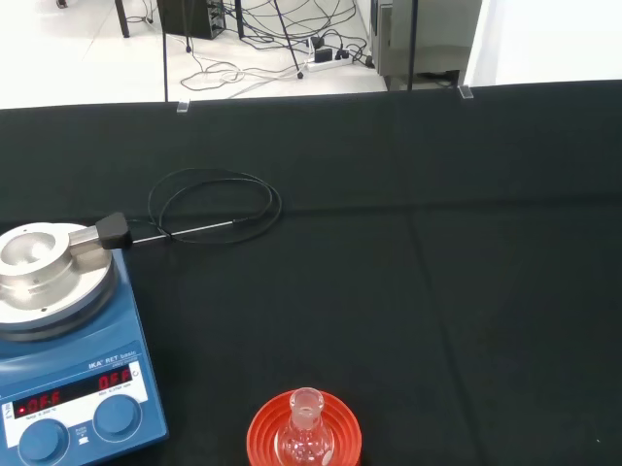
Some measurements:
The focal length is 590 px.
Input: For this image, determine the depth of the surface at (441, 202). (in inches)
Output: 32.0 inches
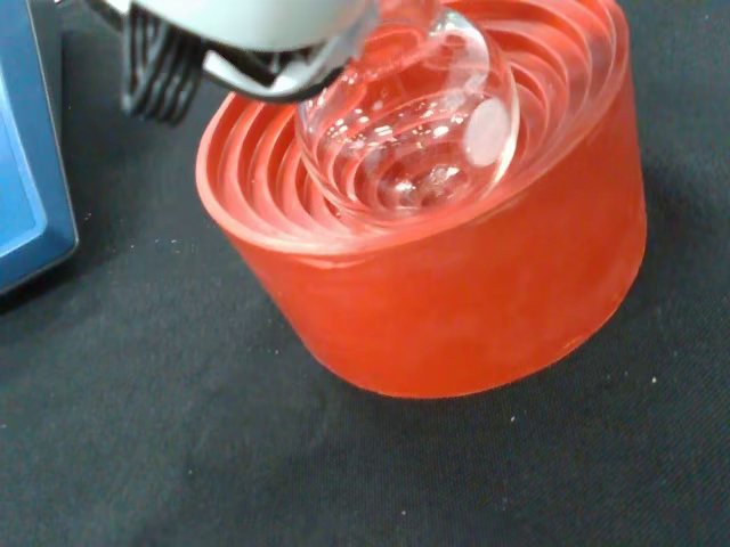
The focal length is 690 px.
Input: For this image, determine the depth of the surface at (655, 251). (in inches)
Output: 6.3 inches
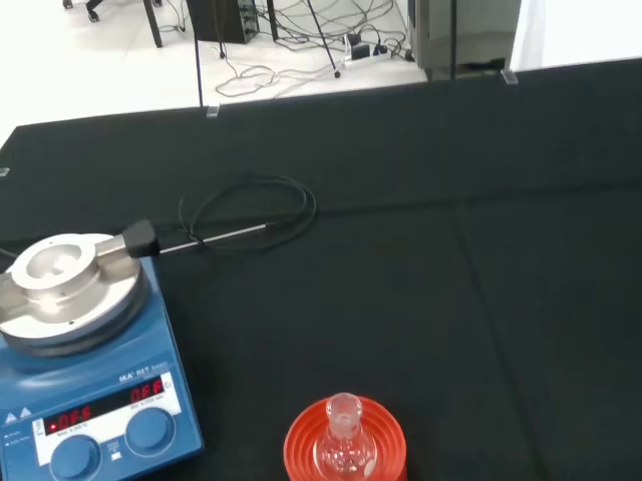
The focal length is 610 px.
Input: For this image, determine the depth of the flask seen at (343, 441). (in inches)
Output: 18.1 inches
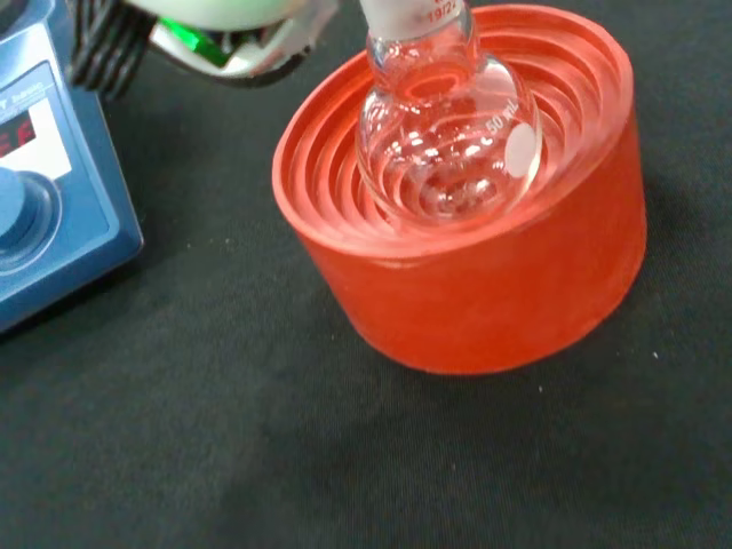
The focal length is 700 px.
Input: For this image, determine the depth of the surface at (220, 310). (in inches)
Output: 9.3 inches
